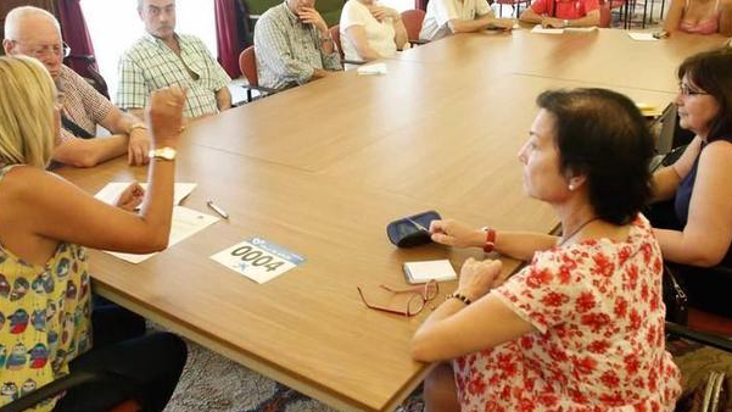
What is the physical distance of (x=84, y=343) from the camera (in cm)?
158

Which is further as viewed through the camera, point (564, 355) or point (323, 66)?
point (323, 66)

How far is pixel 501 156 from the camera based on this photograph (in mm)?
2268

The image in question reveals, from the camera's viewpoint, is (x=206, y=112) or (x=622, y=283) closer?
(x=622, y=283)

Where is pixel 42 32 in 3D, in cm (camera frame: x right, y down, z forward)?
(-118, -63, 236)

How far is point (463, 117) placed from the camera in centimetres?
275

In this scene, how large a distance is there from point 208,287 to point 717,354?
75.9 inches

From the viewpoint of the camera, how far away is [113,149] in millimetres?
2351

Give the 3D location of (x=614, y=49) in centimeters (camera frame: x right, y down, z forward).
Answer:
(158, -100, 412)

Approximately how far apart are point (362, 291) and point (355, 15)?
333 centimetres

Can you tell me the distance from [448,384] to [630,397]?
0.39 metres

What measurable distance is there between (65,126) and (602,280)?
2.25 m

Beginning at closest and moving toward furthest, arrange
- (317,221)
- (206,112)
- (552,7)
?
(317,221), (206,112), (552,7)

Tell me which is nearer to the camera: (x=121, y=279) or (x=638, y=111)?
(x=638, y=111)

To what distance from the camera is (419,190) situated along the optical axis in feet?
6.59

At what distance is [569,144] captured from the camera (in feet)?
3.90

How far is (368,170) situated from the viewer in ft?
7.19

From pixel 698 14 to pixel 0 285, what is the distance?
4745mm

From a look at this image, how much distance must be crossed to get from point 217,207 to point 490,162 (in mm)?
924

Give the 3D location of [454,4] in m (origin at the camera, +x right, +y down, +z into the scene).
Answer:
(0.70, -1.60, 5.12)

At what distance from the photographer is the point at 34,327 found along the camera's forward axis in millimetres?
1401

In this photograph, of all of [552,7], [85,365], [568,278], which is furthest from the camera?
[552,7]

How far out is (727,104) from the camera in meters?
1.72
